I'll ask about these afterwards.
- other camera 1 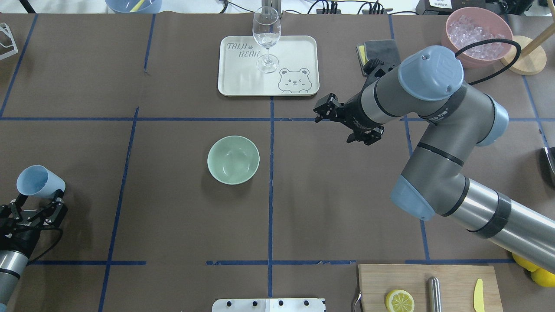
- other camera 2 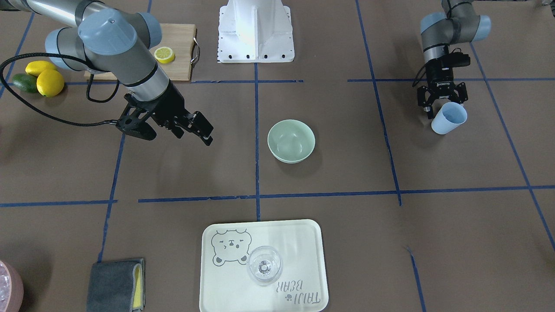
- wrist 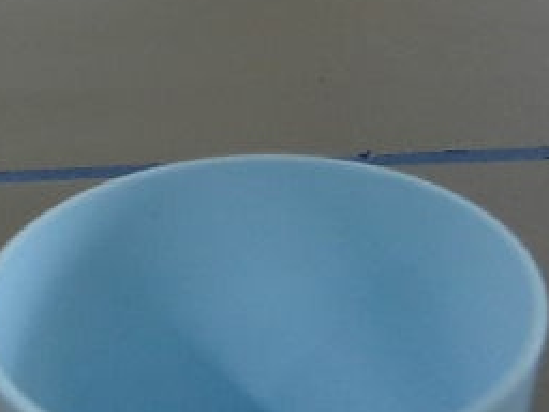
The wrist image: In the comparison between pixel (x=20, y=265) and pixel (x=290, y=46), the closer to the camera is pixel (x=20, y=265).
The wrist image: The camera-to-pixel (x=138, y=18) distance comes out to 20.8 inches.
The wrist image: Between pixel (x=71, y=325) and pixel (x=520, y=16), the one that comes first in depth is pixel (x=71, y=325).
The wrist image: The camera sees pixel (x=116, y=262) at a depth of 6.5 inches.
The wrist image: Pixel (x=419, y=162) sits 14.4 inches from the camera.
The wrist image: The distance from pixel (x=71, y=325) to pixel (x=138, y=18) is 15.4 inches.
